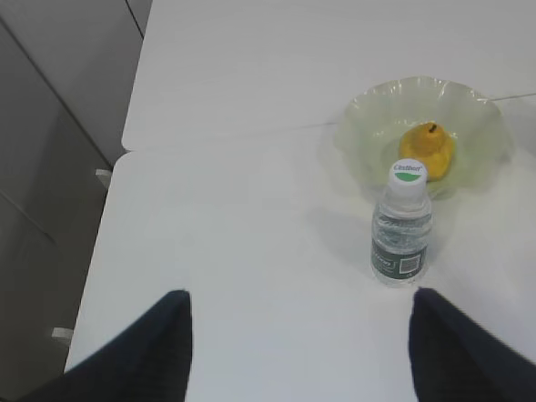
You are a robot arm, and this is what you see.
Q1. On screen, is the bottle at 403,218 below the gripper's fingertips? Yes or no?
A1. No

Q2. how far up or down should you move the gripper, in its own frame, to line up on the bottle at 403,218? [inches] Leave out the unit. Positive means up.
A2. -3.5

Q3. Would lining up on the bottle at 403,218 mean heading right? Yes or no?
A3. Yes

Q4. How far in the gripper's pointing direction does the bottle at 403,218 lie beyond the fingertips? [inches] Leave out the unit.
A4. 11.0

